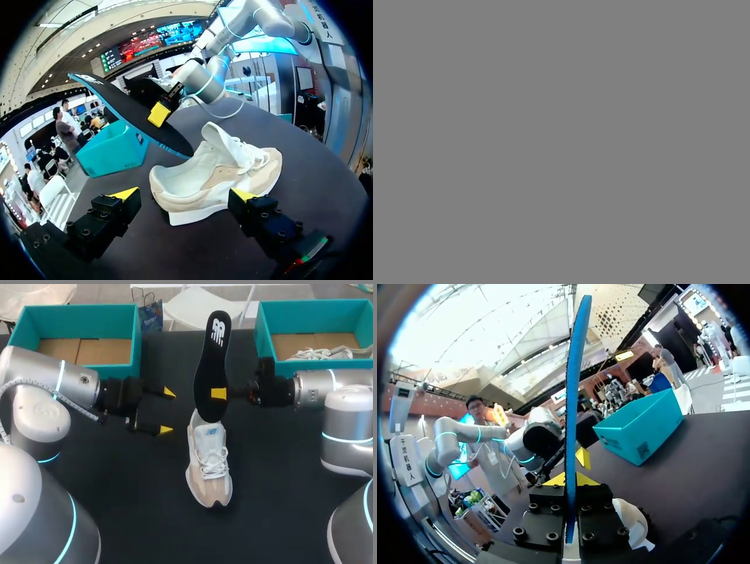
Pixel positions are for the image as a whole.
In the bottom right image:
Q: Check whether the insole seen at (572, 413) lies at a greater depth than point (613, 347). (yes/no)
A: No.
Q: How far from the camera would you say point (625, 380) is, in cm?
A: 605.1 centimeters.
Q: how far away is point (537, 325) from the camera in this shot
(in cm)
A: 374.6 centimeters.
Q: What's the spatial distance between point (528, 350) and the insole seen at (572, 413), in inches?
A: 250.3 inches.
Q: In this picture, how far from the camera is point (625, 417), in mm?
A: 695 millimeters.
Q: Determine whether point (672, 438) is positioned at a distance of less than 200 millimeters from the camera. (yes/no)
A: No.
